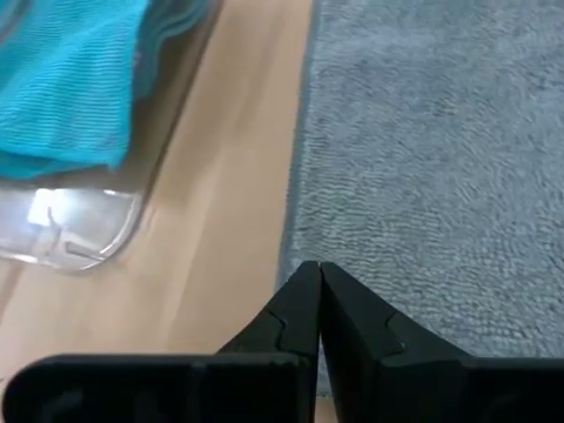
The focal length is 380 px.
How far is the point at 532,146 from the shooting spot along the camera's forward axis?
0.13m

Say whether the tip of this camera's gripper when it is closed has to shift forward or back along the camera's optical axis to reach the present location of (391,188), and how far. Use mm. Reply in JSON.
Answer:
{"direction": "forward", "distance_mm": 31}

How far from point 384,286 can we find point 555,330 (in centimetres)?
5.0

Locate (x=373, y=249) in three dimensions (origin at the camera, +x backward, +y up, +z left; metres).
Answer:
(-0.133, -0.014, -0.032)

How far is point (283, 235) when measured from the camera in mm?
146

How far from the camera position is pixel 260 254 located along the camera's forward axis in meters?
0.15

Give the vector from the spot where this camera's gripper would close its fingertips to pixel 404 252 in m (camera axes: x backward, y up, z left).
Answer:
(-0.020, 0.006, -0.029)

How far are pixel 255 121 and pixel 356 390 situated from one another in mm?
128

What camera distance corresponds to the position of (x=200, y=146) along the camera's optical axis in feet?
0.57

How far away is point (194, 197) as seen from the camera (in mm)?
165

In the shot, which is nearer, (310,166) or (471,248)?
(471,248)

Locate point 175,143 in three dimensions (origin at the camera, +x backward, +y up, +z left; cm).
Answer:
(-18.0, 3.2, 5.0)

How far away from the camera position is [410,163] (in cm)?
14.2

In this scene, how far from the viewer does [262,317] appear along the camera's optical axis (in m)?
0.07

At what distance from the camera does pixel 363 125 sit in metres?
0.15

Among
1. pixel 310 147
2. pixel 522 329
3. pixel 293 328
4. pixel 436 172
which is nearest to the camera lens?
pixel 293 328

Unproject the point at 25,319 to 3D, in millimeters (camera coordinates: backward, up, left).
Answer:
(-167, -47, 112)

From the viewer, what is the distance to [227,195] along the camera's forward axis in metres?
0.16

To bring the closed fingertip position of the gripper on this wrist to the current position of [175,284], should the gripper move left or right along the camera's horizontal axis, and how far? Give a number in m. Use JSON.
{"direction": "left", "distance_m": 0.055}

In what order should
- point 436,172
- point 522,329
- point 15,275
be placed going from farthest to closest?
point 15,275
point 436,172
point 522,329

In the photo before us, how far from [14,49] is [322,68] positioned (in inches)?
6.85

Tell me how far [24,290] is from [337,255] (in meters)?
0.14

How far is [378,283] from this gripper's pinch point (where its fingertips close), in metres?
0.03

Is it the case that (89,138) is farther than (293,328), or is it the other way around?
(89,138)

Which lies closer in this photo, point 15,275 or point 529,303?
point 529,303

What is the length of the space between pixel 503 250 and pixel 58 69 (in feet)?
0.69

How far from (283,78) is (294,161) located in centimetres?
4.5
